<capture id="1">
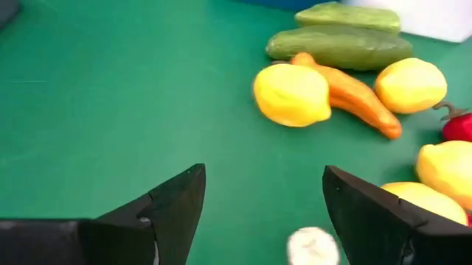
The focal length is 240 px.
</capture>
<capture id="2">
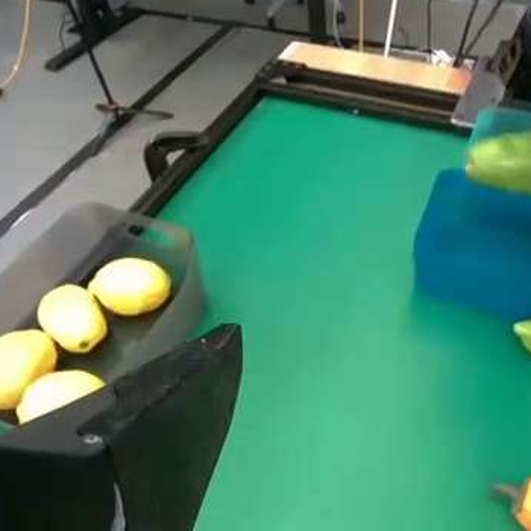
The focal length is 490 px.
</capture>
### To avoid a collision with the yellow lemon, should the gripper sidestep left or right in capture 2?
right

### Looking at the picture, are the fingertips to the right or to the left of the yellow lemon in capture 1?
left

